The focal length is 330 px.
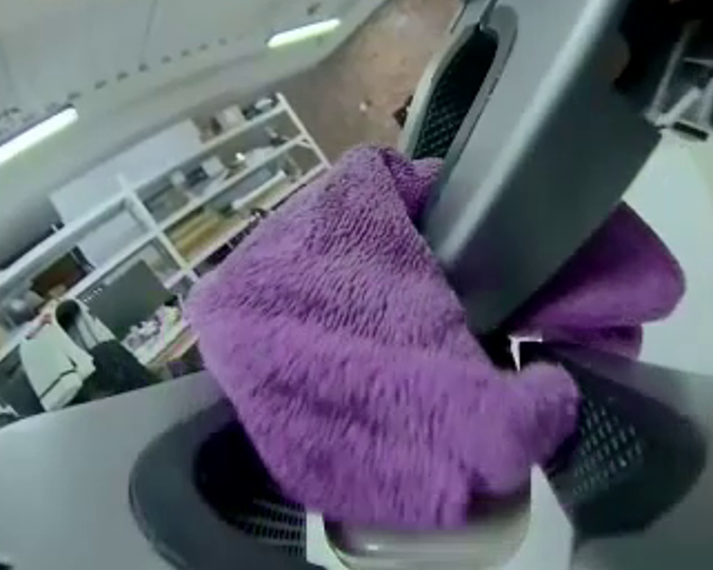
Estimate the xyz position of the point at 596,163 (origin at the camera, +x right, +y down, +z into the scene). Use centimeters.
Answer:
(4.9, -2.3, 5.4)

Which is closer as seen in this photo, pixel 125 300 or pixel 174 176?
pixel 125 300

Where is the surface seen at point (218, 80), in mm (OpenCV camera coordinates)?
(-1834, -2395, 3611)

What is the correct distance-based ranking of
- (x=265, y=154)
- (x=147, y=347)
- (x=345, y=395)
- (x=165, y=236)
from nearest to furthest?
(x=345, y=395), (x=147, y=347), (x=165, y=236), (x=265, y=154)

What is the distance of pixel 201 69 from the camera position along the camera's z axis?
3288 millimetres

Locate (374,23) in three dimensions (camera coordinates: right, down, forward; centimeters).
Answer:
(10.9, -360.6, 374.4)

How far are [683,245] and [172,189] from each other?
3.765m

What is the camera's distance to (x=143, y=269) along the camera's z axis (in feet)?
8.259

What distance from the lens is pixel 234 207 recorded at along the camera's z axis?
3.315m

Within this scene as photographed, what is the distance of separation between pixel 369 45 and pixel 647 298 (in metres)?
5.200

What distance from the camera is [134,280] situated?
8.089 feet

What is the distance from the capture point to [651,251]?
7.8 centimetres

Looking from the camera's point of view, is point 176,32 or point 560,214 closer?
point 560,214

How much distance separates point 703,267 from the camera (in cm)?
27.8

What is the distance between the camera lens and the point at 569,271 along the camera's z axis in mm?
84

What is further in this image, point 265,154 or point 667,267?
point 265,154

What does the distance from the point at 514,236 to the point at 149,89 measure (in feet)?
13.603

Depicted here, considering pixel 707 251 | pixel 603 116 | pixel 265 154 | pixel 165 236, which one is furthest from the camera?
pixel 265 154

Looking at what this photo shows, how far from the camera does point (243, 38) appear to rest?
3.367m

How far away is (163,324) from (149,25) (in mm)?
2457

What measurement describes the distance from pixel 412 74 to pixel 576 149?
4.893 meters

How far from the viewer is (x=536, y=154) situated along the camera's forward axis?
56 mm

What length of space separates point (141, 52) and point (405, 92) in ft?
11.051
